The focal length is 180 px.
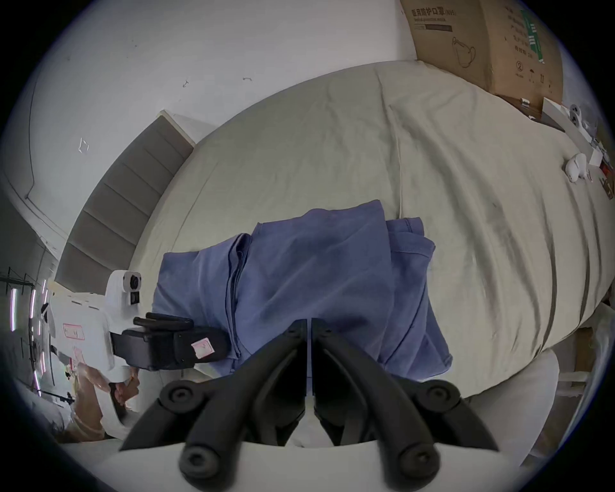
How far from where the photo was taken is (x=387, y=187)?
0.670 feet

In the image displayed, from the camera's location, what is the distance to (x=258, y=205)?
29.0 centimetres

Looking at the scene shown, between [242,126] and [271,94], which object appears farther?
[271,94]

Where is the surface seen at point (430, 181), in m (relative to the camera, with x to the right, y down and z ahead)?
(0.150, -0.079, 0.181)

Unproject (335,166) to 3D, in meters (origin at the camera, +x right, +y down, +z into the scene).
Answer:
(0.043, -0.123, 0.259)

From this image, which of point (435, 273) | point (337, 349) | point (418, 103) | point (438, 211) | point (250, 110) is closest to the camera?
point (337, 349)

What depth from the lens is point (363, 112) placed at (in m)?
0.31

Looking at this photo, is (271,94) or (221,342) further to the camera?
(271,94)

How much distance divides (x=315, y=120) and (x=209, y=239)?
1.154ft

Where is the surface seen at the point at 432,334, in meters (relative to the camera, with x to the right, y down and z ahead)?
(0.105, 0.074, 0.118)

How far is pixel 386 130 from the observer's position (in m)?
0.25

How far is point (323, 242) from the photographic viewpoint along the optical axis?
0.20 m

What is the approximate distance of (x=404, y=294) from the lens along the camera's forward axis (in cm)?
14.6

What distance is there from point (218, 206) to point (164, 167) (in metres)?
0.85

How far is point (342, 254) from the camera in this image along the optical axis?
0.19m

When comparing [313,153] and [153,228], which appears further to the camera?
[153,228]

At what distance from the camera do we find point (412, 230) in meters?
0.16

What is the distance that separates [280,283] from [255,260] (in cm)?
5.3

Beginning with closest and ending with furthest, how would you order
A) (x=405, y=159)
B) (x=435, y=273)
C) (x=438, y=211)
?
(x=435, y=273) → (x=438, y=211) → (x=405, y=159)

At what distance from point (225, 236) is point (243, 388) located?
0.910 ft

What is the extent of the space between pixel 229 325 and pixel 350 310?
0.14 metres

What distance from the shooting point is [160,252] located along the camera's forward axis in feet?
1.32

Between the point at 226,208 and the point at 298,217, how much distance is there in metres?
0.18
